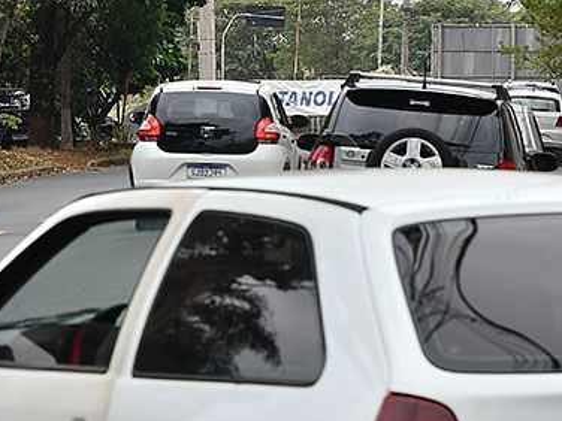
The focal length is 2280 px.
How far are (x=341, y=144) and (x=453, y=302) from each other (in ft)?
44.3

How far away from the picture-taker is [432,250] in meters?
5.32

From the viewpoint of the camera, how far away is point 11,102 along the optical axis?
68157 mm

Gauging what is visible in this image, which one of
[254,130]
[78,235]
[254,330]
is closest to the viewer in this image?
[254,330]

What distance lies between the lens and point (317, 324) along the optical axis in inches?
208

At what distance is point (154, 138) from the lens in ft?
88.5

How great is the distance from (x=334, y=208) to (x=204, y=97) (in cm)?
2186

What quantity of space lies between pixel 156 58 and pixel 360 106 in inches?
2041

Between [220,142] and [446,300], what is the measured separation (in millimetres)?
21990

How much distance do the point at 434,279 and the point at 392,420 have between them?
0.43 m

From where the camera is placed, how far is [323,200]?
5.57m

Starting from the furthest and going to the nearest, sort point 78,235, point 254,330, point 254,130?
point 254,130 > point 78,235 > point 254,330

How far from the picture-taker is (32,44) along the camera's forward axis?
61.6 meters

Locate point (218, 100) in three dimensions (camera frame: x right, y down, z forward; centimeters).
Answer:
(-74, -132, 2733)

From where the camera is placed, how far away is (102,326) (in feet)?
19.9

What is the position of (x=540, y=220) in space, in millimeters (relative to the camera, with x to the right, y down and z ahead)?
(619, 23, 5470)

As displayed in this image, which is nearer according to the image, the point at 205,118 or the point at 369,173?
the point at 369,173

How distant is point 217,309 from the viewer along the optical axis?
222 inches

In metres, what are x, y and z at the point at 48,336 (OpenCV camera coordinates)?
(-0.64, 0.35, 6.29)

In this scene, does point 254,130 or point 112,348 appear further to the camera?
point 254,130

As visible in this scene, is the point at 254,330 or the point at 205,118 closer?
the point at 254,330

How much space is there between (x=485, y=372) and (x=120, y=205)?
1.57 m

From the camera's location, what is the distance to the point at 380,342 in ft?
16.6
